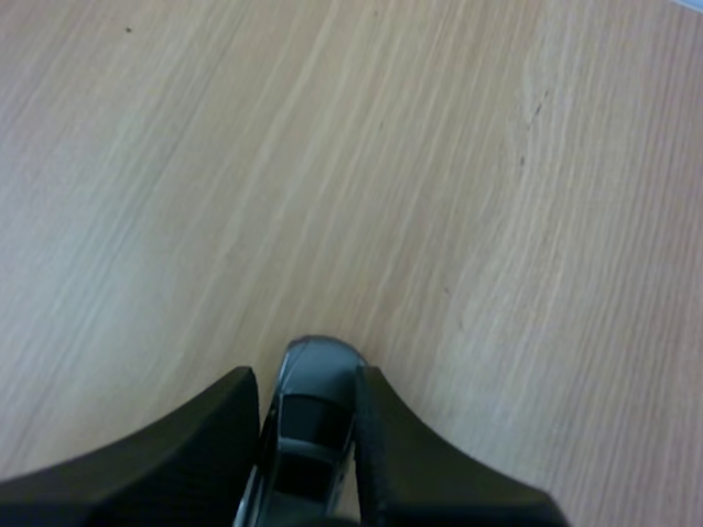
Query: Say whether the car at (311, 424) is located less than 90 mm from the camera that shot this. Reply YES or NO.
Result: NO.
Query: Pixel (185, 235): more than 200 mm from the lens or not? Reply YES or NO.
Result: NO.
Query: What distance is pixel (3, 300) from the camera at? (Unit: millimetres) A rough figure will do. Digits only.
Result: 130
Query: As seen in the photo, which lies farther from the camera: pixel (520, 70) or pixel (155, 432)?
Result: pixel (520, 70)
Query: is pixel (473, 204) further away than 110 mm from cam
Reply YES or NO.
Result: YES.
